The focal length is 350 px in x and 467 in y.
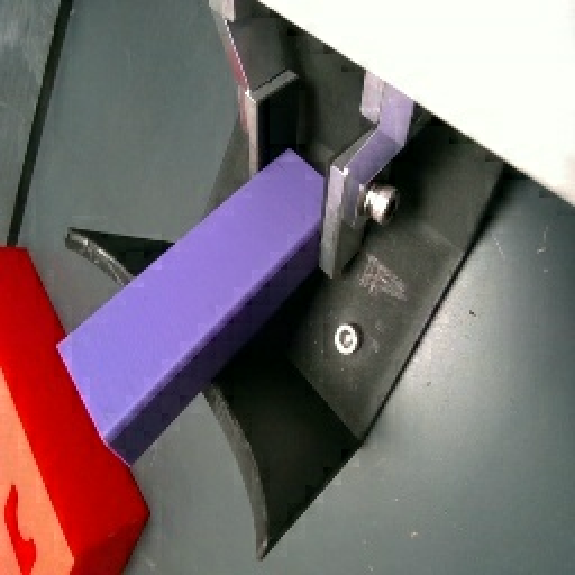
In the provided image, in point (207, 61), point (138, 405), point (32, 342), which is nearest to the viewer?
point (138, 405)

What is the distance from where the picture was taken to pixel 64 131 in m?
0.287

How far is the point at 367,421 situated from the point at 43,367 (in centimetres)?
23.7

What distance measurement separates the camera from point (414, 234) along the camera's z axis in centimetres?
13.6

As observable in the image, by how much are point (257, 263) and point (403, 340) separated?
0.201ft

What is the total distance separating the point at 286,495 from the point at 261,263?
0.062 meters

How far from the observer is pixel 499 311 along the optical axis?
12.7 cm

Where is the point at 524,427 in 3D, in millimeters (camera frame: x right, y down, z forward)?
(86, 37, 123)

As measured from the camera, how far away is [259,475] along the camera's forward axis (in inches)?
4.10

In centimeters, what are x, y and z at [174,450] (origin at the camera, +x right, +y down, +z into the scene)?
(-6.6, 7.5, 21.8)

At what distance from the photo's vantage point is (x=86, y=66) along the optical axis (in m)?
0.270

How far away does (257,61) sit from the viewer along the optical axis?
13.7 centimetres

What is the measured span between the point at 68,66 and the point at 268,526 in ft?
1.032

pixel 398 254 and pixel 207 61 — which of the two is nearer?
pixel 398 254

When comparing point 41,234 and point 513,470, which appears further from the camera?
point 41,234

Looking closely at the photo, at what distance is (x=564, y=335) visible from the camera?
11.7cm

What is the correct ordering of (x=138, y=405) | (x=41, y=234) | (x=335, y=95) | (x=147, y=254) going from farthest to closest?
1. (x=41, y=234)
2. (x=147, y=254)
3. (x=335, y=95)
4. (x=138, y=405)

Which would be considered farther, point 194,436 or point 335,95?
point 194,436

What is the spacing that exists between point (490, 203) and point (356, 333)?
0.194 ft

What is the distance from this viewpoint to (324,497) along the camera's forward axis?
164 millimetres

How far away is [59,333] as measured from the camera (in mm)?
283

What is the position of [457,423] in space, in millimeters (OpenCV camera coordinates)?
(68, 38, 134)

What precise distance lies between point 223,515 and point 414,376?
123mm
